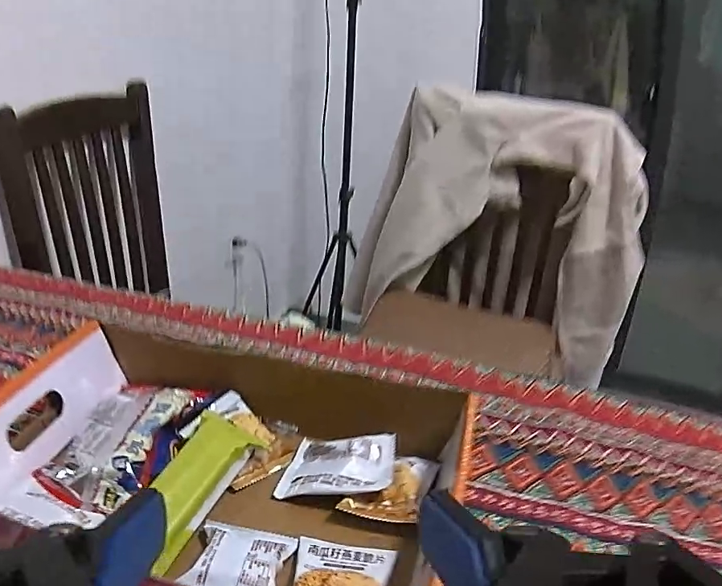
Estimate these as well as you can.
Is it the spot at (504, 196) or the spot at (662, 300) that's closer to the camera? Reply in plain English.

I'd say the spot at (504, 196).

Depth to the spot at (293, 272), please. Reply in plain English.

Approximately 2.040 m.

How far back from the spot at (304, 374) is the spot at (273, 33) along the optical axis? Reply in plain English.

Something like 1.210 m.

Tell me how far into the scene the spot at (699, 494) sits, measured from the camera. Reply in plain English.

Depth: 0.423 m.

